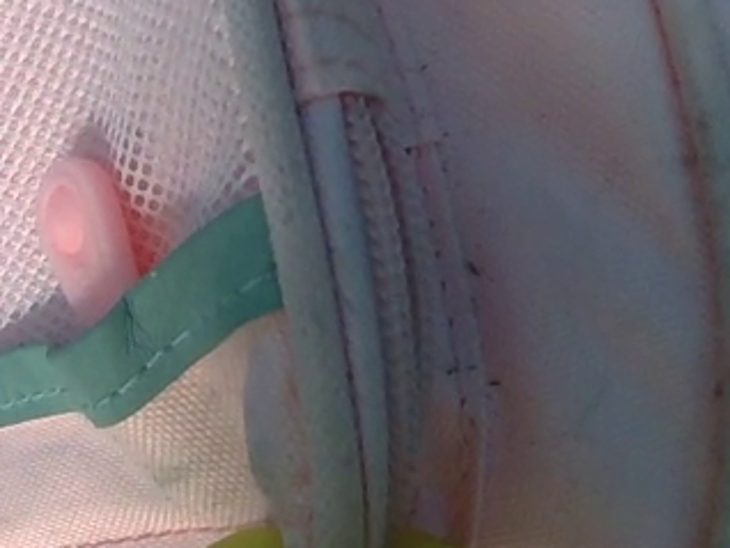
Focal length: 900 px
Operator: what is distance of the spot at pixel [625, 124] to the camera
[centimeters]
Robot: Looks like 10.3 centimeters.
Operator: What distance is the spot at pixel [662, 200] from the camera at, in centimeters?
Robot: About 10.4 centimeters from the camera.
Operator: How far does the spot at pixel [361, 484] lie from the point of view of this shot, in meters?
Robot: I'd estimate 0.079 meters.
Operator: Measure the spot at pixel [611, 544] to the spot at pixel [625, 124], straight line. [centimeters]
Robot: My estimate is 4.8 centimeters.
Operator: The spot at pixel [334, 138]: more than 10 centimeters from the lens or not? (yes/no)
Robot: no
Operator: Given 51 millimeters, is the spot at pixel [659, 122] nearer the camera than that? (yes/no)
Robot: no
